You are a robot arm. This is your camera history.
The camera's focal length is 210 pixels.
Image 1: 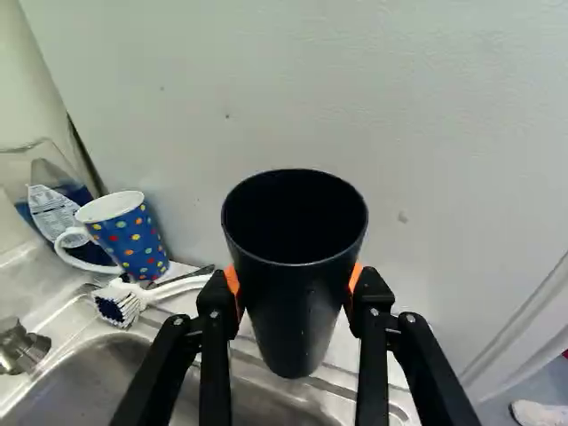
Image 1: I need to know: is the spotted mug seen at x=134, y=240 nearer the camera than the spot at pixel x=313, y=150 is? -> no
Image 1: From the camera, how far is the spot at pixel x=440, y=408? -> about 0.080m
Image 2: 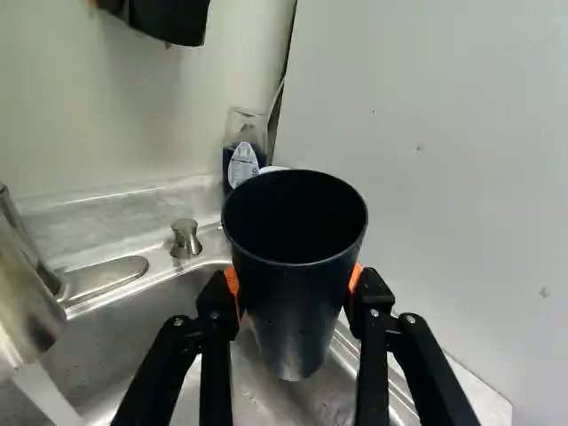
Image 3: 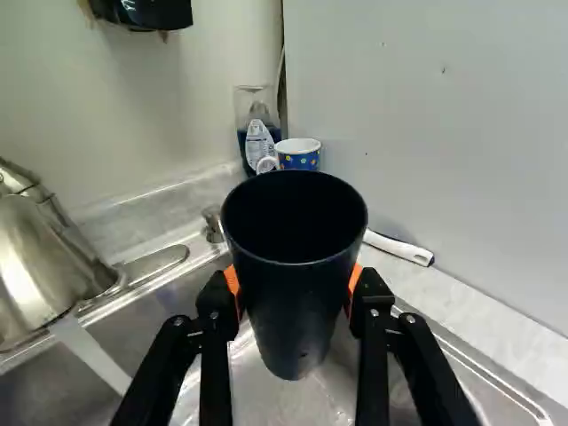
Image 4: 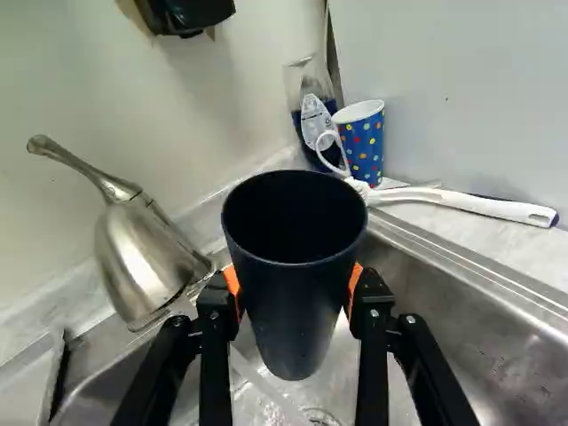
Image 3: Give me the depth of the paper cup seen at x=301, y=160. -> about 0.374m
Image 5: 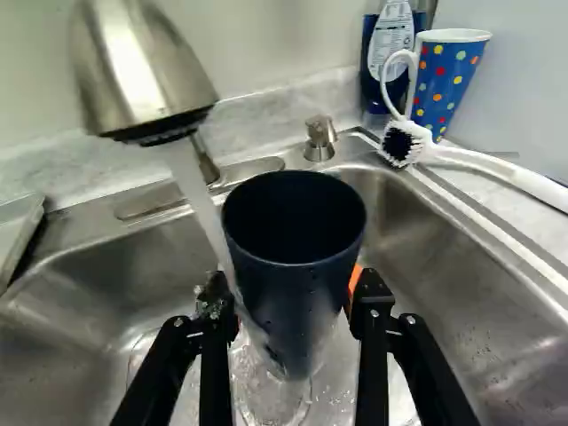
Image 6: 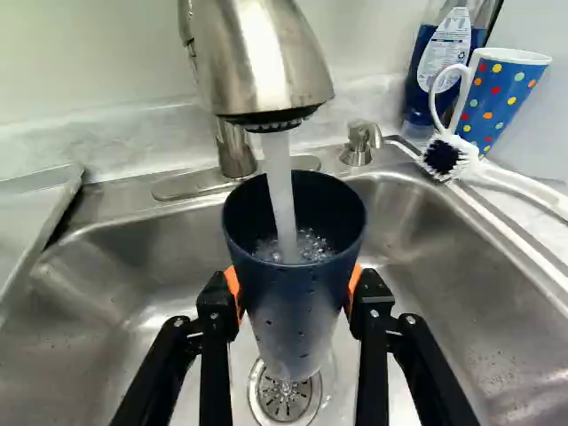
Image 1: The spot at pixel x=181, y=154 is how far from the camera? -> about 0.281m
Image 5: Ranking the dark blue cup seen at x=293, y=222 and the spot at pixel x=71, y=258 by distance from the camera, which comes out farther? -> the spot at pixel x=71, y=258
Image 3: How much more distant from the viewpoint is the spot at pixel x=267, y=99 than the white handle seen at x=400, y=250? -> about 0.059m
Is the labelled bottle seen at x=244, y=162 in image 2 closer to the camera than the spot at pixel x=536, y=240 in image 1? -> no
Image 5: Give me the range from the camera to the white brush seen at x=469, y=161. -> about 0.284m
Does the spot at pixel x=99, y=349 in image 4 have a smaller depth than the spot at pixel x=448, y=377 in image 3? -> no
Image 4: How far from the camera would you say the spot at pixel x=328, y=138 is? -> about 0.402m
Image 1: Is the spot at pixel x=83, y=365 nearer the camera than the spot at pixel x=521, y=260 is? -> no
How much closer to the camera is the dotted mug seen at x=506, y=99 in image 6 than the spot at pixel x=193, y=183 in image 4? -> 0.150m
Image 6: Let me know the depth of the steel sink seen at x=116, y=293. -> about 0.325m
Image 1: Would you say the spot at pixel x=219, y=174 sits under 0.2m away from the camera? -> no
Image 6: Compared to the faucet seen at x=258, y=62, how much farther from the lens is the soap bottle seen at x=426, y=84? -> about 0.265m
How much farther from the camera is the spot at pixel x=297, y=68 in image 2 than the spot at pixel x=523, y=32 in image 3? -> 0.206m
